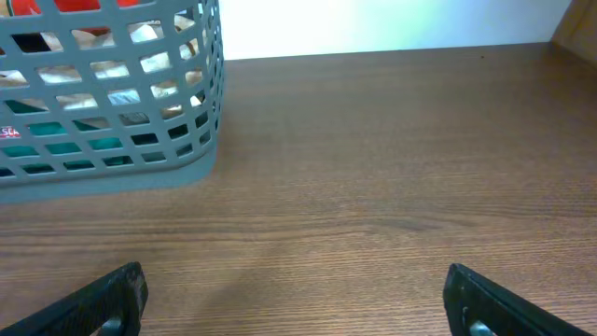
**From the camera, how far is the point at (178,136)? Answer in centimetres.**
That's 27.9 cm.

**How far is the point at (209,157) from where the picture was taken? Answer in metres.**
The point at (209,157) sits about 0.333 m away.

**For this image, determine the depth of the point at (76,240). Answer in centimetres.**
It's about 28.3 cm away.

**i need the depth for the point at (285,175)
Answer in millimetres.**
The depth is 340 mm.

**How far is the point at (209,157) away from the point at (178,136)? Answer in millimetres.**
Roughly 58 mm in a straight line.

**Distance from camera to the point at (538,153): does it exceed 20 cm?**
Yes

